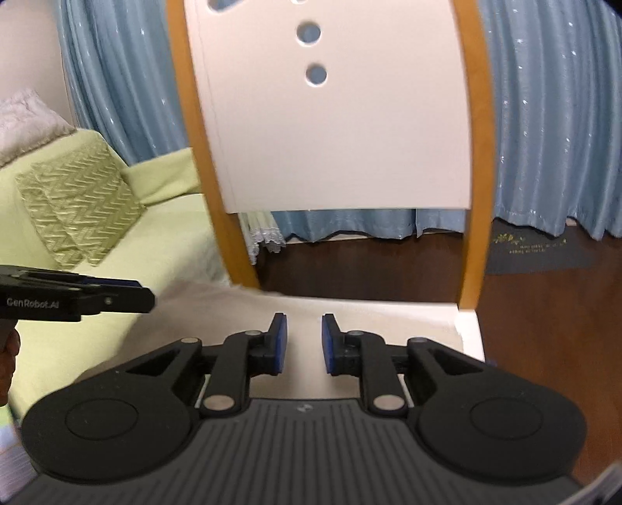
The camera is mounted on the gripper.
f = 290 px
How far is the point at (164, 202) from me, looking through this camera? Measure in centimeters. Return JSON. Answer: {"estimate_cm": 101.9}
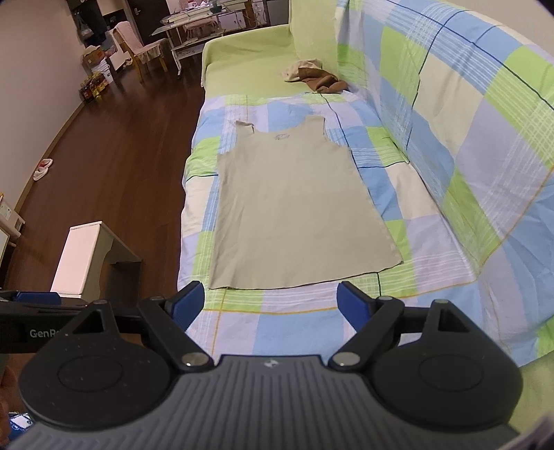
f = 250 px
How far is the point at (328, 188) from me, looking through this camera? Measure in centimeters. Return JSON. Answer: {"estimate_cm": 58.4}
